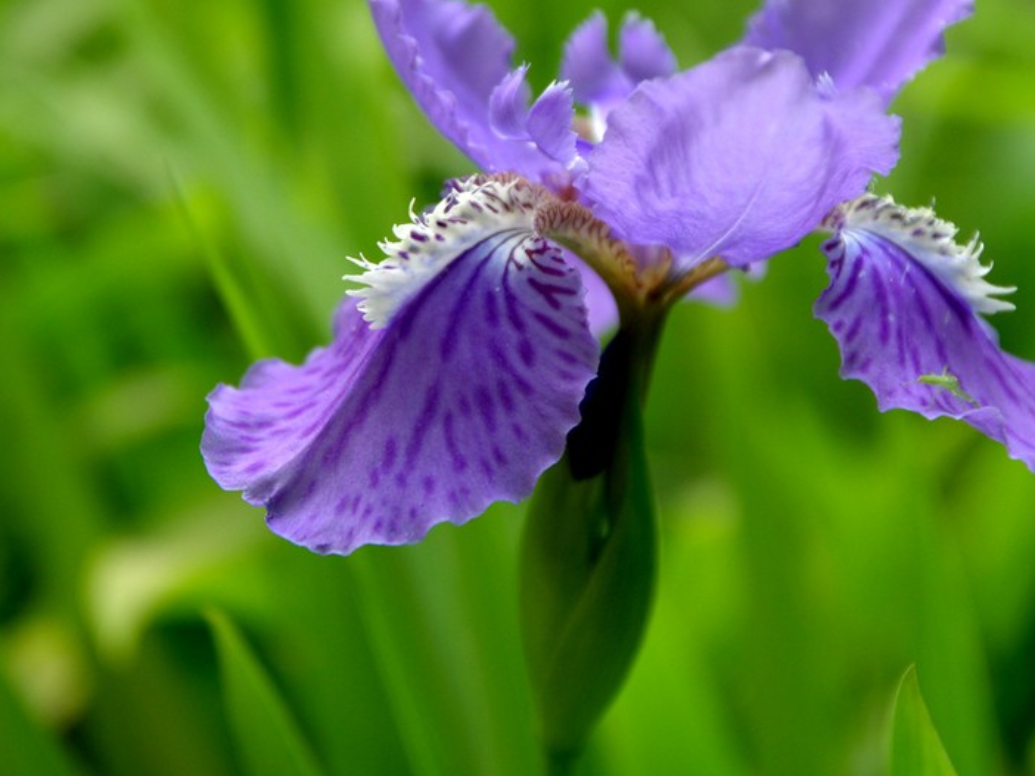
Input: how long the green sheath at flower base in real life
Report lengths in cm. Use a full sentence.
Output: End to end, the green sheath at flower base spans about 4.7 centimeters.
Input: Does the green sheath at flower base measure wider than 3.1 centimeters across?
Output: No
Input: distance camera the fringed white crest @ (x=441, y=239)
Report lengths in cm. Use a full sentence.
Output: By my estimate, the fringed white crest @ (x=441, y=239) is 25.5 centimeters from the camera.
